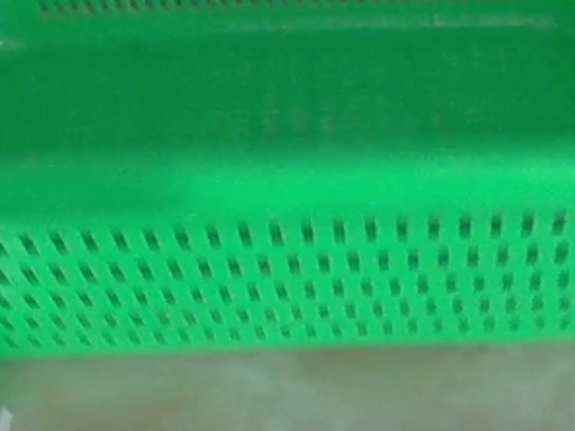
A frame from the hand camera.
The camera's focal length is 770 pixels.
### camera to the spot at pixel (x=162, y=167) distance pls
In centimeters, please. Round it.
The spot at pixel (x=162, y=167) lies at roughly 15 cm from the camera.

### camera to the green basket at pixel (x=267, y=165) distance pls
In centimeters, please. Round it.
The green basket at pixel (x=267, y=165) lies at roughly 15 cm from the camera.

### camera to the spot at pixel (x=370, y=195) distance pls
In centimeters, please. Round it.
The spot at pixel (x=370, y=195) lies at roughly 15 cm from the camera.

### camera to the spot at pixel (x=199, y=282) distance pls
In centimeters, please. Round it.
The spot at pixel (x=199, y=282) lies at roughly 19 cm from the camera.

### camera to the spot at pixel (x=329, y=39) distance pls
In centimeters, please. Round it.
The spot at pixel (x=329, y=39) lies at roughly 37 cm from the camera.

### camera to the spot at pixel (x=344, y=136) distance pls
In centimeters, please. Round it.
The spot at pixel (x=344, y=136) lies at roughly 31 cm from the camera.

